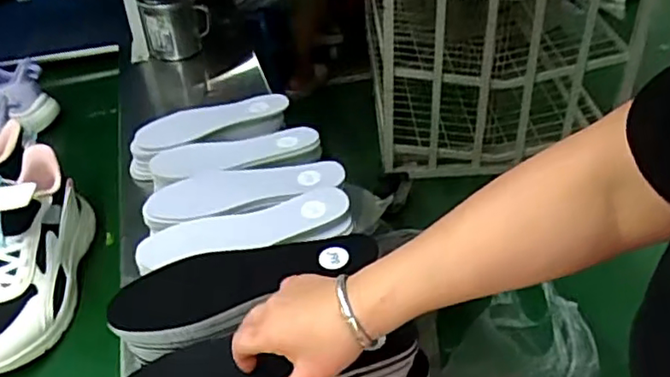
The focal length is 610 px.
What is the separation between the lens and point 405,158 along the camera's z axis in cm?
171.5

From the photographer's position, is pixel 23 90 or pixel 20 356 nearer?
pixel 20 356

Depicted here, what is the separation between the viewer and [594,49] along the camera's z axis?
1.63 m

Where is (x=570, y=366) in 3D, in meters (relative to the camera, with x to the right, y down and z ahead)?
(0.431, 0.326, 1.142)

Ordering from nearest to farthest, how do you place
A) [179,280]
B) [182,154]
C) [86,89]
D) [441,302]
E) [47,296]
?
[441,302] < [179,280] < [47,296] < [182,154] < [86,89]

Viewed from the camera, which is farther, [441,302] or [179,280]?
[179,280]

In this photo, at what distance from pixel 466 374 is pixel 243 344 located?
83.3cm

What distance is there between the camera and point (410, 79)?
150.7 cm

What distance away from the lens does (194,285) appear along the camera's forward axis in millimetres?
548

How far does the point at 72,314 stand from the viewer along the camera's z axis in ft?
2.09

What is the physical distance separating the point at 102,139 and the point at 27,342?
16.15 inches

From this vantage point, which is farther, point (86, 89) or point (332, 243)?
point (86, 89)

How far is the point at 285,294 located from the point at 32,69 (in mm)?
659

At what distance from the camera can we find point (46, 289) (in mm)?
619

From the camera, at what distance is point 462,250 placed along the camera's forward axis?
409 mm

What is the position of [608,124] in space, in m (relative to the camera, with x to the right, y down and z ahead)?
(0.163, -0.038, 0.374)

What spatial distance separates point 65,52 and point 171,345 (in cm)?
81.6

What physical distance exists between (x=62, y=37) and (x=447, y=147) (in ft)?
3.54

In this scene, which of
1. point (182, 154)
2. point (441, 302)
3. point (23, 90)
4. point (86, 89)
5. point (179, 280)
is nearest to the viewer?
point (441, 302)

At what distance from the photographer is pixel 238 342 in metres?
0.45

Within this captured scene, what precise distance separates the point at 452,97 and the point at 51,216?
1.24 metres

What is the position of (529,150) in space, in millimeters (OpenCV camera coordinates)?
(548, -106, 1759)

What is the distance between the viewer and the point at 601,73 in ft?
5.50
